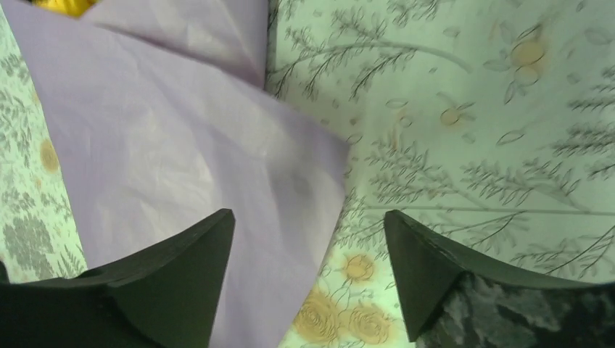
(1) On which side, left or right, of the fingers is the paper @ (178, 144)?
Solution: left
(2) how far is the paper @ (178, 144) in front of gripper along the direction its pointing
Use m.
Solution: 0.078 m
